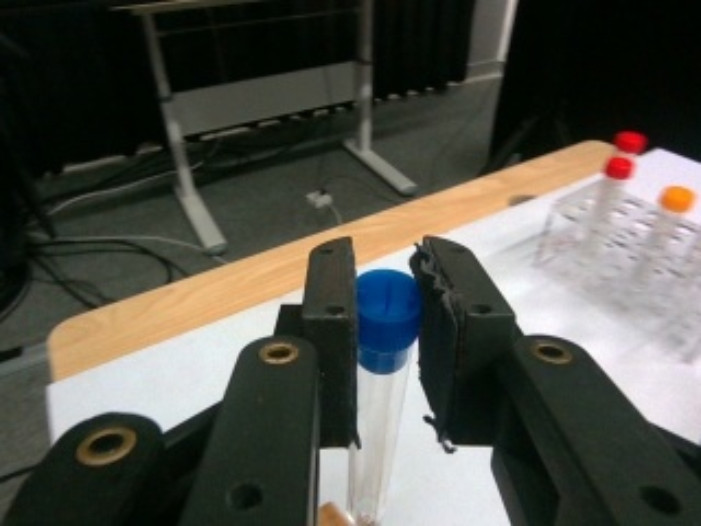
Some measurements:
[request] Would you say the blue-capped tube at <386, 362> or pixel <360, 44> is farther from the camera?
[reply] pixel <360, 44>
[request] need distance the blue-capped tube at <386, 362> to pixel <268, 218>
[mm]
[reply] 1621
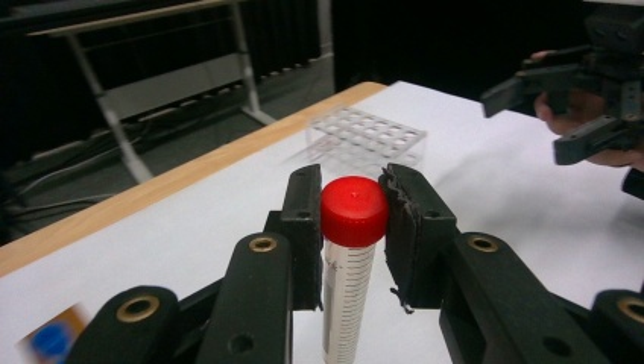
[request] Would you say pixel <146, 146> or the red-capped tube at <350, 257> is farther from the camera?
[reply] pixel <146, 146>
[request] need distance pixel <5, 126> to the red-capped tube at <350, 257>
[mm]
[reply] 2271
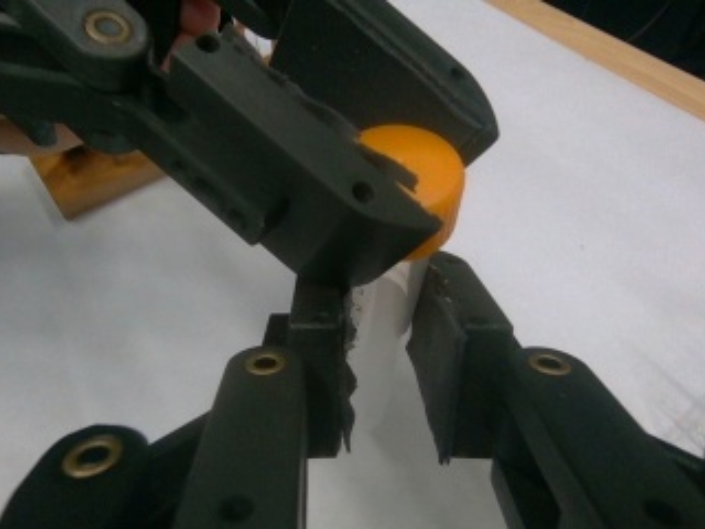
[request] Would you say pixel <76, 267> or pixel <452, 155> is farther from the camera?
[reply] pixel <76, 267>
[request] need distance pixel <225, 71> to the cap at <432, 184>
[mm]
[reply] 34
